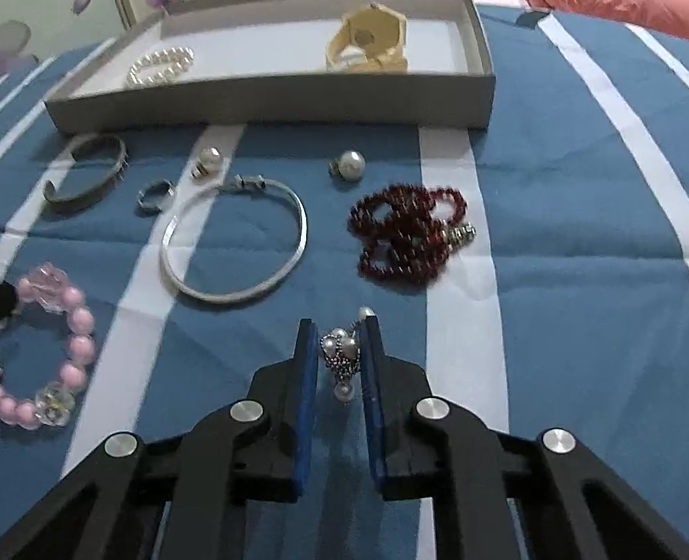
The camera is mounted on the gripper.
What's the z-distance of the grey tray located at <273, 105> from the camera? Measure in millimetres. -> 221
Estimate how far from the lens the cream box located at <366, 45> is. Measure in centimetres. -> 26.2
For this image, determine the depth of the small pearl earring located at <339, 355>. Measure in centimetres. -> 12.5
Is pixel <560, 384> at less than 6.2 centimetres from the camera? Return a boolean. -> false
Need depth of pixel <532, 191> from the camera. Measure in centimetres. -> 18.1
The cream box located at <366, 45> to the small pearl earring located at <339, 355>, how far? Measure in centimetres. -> 23.7
